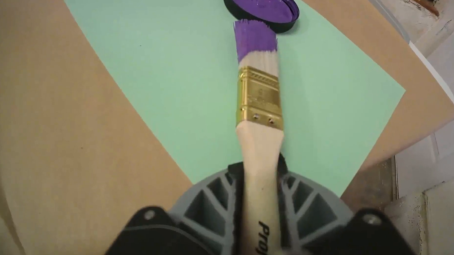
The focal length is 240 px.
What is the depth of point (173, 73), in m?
0.144
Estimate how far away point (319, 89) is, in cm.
18.6
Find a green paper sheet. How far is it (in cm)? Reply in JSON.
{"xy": [163, 37], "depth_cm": 15.9}
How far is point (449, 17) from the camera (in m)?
1.258
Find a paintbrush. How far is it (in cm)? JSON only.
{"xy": [259, 113], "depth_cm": 13.1}
